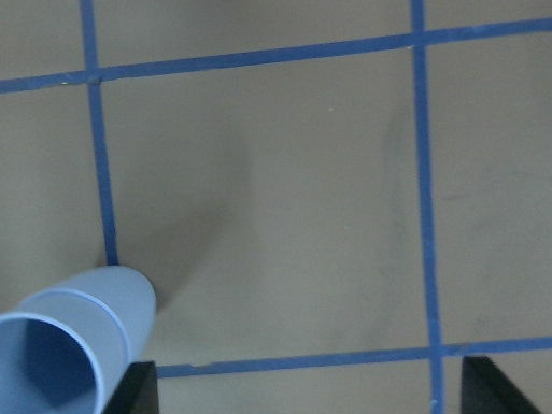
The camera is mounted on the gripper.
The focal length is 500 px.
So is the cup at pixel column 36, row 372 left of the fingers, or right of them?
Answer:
Left, no doubt.
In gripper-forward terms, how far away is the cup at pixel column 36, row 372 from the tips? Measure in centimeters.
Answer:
Approximately 15.1 cm.
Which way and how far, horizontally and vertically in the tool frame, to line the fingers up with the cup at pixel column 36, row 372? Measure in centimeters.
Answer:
It's 16.3 cm left and 7.5 cm down in the gripper's frame.
